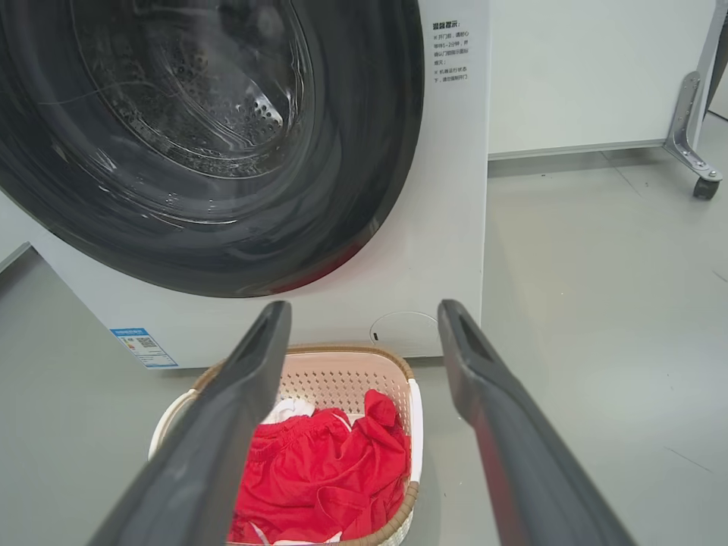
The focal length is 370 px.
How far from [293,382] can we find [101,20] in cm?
46.2

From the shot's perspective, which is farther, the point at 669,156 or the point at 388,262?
the point at 669,156

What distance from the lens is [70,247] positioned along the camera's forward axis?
52.3cm

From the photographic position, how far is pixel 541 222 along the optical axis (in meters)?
0.896

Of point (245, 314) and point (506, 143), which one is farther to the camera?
point (506, 143)

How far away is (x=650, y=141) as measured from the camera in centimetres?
95.5

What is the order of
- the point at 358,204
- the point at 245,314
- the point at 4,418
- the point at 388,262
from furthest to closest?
the point at 4,418, the point at 245,314, the point at 388,262, the point at 358,204

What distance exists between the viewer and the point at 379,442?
468 millimetres

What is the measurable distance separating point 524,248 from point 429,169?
512 mm

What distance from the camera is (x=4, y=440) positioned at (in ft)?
2.273

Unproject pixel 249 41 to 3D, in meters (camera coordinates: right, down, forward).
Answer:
(-0.113, -0.229, 0.389)

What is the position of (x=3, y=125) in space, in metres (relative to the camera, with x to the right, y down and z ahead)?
(-0.382, -0.157, 0.405)

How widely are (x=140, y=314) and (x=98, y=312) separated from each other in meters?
0.073

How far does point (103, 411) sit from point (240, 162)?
579mm

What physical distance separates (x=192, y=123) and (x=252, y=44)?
0.120m

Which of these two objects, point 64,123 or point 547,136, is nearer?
point 64,123

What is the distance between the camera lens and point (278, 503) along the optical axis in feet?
1.416

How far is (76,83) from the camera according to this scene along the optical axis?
16.53 inches

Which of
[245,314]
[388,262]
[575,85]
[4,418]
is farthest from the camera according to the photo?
[575,85]

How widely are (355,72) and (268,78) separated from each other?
117mm

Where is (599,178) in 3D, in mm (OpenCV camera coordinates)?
(637, -256, 1004)

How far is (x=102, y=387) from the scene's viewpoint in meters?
0.750

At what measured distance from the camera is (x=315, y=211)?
426 millimetres
